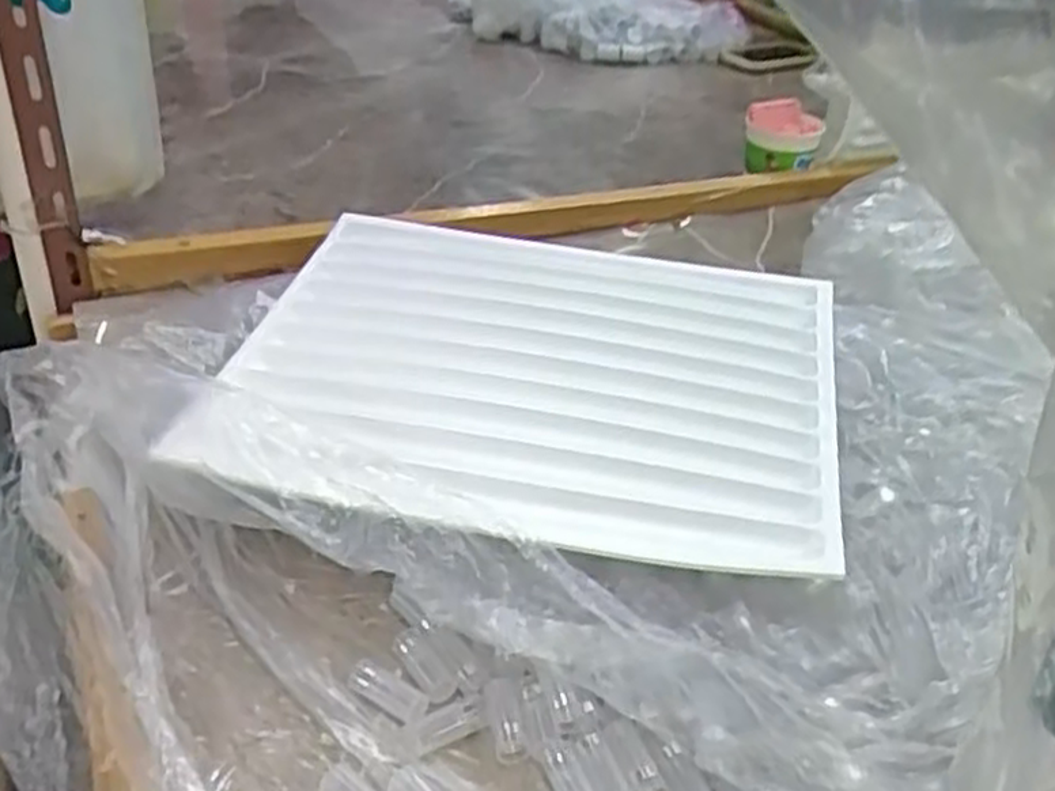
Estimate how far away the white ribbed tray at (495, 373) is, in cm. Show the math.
Endpoints: (223, 364), (837, 452)
Actual span: about 41.1 cm
Span in the image = sqrt((837 - 223)^2 + (452 - 364)^2) = 620 px
Focal length: about 970 px
Distance = focal length * actual span / span in the image = 970 * 41.1 / 620 = 64.3 cm
